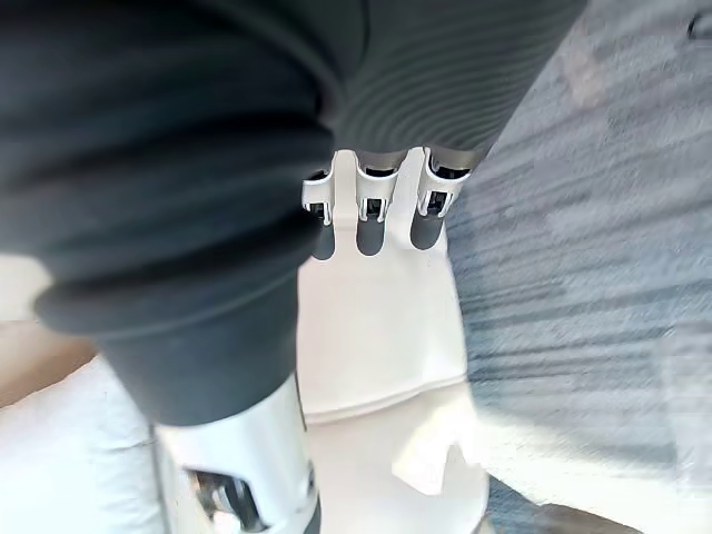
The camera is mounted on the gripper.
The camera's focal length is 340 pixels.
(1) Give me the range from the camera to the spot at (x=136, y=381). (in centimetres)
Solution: 6.0 cm.
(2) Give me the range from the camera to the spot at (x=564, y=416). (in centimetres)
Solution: 49.1 cm.
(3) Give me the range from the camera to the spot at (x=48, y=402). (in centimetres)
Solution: 38.3 cm.
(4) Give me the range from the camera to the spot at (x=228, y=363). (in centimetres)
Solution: 6.0 cm.
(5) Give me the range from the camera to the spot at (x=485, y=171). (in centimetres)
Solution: 57.5 cm.
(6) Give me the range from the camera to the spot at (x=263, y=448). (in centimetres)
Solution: 7.1 cm.
